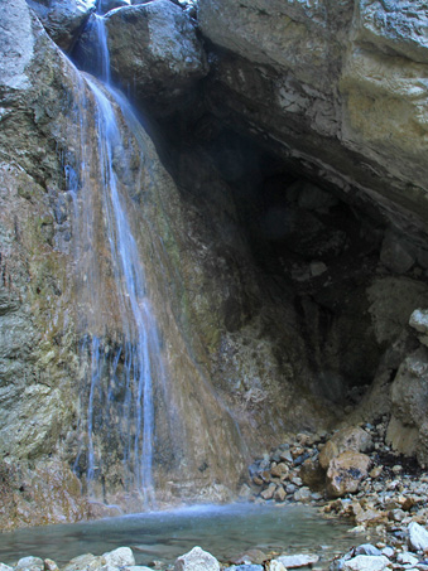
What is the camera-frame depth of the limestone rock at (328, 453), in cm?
612.5
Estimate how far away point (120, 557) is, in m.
3.027
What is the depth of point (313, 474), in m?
6.094
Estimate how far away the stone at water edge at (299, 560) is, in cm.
318.6
